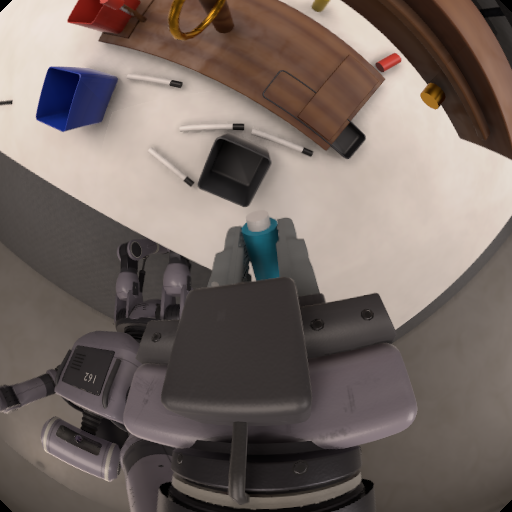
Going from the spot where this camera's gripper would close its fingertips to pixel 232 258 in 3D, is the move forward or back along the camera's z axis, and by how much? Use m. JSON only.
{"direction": "back", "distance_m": 0.036}

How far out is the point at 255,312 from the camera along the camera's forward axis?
1.91 inches

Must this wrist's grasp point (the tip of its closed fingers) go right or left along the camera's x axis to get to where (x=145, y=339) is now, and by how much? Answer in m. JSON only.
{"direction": "left", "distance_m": 0.050}

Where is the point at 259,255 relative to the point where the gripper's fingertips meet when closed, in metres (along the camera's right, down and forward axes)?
(-0.002, 0.013, -0.009)

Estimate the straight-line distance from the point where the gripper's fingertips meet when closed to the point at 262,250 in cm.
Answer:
1.6

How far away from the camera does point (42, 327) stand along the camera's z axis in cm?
143.3

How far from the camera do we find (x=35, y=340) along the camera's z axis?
1.28 meters

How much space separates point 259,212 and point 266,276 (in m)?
0.05

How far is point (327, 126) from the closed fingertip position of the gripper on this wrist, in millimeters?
327

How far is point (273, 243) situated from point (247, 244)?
0.72 inches

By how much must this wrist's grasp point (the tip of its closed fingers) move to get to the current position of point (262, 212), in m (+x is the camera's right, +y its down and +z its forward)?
(0.000, -0.017, -0.012)

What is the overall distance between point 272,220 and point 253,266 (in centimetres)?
3.8

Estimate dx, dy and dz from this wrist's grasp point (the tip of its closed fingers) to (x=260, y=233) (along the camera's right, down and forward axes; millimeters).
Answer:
(-2, -1, -19)

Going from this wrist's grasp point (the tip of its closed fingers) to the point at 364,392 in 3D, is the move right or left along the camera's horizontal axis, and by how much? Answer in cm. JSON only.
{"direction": "right", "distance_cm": 2.4}

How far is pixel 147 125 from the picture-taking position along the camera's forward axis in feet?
1.19

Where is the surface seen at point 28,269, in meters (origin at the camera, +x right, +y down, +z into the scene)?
(-2.983, 0.177, 1.634)

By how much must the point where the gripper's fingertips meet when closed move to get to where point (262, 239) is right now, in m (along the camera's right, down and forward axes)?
(-0.001, 0.003, -0.018)

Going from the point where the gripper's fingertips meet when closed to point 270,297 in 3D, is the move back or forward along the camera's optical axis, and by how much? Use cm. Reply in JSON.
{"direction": "back", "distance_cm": 10.6}

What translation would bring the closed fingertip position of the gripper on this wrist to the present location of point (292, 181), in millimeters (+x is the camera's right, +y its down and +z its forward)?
(76, -152, 292)

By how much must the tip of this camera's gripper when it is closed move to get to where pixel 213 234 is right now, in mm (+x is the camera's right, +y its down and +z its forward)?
(-114, -42, 379)
